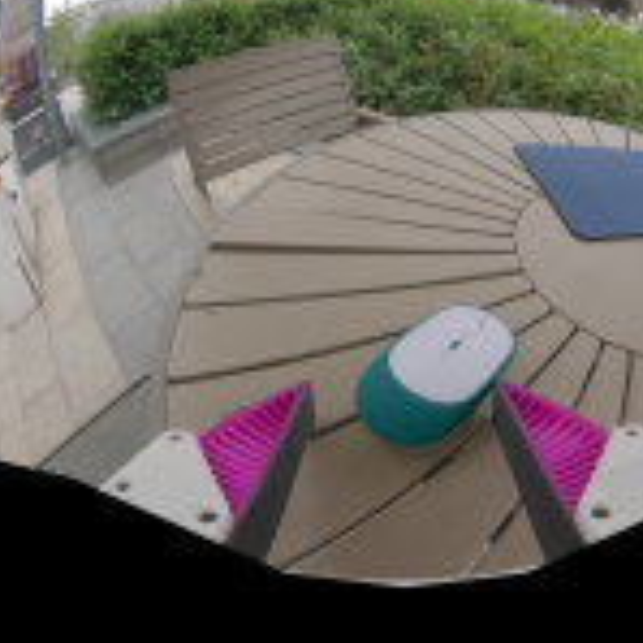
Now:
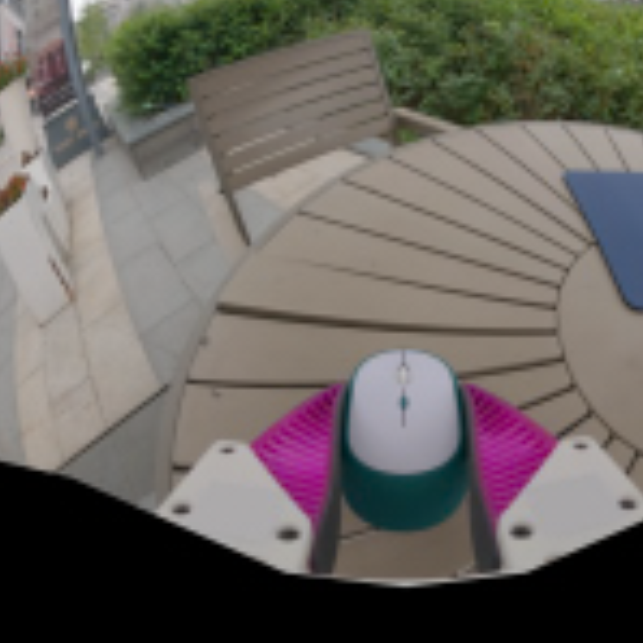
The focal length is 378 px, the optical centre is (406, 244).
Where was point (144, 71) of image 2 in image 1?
[111, 78]
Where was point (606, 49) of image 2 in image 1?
[561, 58]
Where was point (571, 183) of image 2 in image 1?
[520, 151]
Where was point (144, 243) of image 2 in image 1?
[109, 248]
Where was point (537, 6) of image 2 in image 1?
[494, 19]
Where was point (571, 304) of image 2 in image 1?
[526, 234]
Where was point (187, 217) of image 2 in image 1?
[151, 223]
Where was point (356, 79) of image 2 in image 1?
[322, 80]
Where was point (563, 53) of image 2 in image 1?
[518, 62]
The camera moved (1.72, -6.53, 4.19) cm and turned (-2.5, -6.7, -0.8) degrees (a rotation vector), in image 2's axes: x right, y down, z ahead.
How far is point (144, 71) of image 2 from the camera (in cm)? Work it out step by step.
In image 1: (111, 78)
Lens distortion: too large to triangulate
Depth ≈ 208.0 cm
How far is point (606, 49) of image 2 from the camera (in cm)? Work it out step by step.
In image 1: (561, 58)
Lens distortion: too large to triangulate
Depth ≈ 152.8 cm
